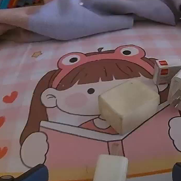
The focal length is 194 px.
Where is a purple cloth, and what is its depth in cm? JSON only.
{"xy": [90, 14], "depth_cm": 31.8}
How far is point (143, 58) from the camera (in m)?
0.287
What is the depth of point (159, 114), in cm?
21.6
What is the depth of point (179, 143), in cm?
19.0
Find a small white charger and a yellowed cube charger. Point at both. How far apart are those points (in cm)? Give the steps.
Small white charger: at (110, 175), depth ≈ 14.7 cm
Yellowed cube charger: at (128, 106), depth ≈ 18.9 cm
Difference across the image ≈ 5.9 cm
Depth difference = 18.9 − 14.7 = 4.2 cm
Straight-line distance = √(difference across the image² + depth difference²) = √(5.9² + 4.2²) = 7.2 cm
